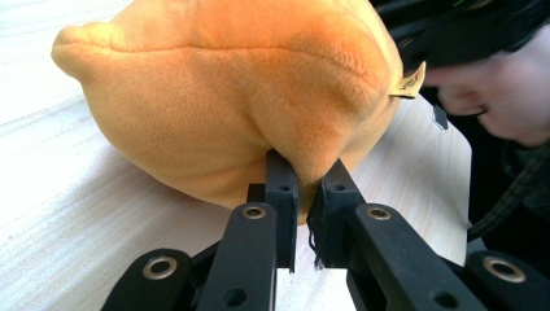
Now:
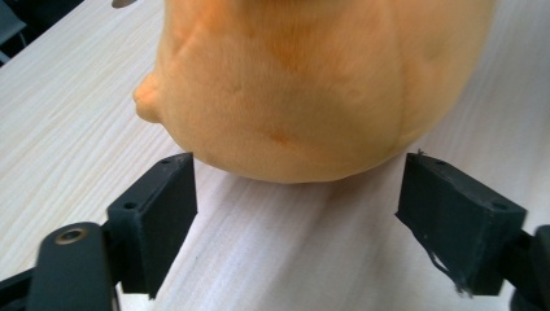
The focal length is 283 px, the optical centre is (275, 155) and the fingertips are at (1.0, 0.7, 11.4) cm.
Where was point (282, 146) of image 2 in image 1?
[218, 157]
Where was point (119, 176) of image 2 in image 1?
out of view
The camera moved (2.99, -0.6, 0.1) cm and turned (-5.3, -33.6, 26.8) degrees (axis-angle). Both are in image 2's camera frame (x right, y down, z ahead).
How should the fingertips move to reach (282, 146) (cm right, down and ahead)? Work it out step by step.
Same point in image 1: (218, 157)
Lens distortion: small
Without the rotation = (218, 157) rotated by (5.3, 33.6, -26.8) degrees = (385, 117)
Parallax in x = 385 - 282 = 103 px
Pixels from centre = 385 - 275 = 110 px
Depth = (focal length × move right - pixels from centre × move ahead) / parallax = (283 × 2.99 - 110 × 0.1) / 103 = (846.17 - 11) / 103 = 835.17 / 103 = 8.1 cm
Right of the camera = (x - centre x) × depth / focal length = (282 - 275) × 8.1 / 283 = 0.2 cm
Down from the camera = (y - centre y) × depth / focal length = (146 - 155) × 8.1 / 283 = -0.3 cm
From the fingertips = (right, down, depth) - fingertips = (0.2, -0.3, 8.1) - (1.0, 0.7, 11.4) = (-0.8, -1.0, -3.3) cm
Between the fingers? no
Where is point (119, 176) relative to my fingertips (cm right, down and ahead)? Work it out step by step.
Same point in image 1: out of view, so can't triangulate
Estimated depth ≈ 18.9 cm
Right of the camera = (x - centre x) × depth / focal length = (119 - 275) × 18.9 / 283 = -10.4 cm
Down from the camera = (y - centre y) × depth / focal length = (176 - 155) × 18.9 / 283 = 1.4 cm
From the fingertips = (right, down, depth) - fingertips = (-10.4, 1.4, 18.9) - (1.0, 0.7, 11.4) = (-11.4, 0.7, 7.5) cm
Between the fingers? no
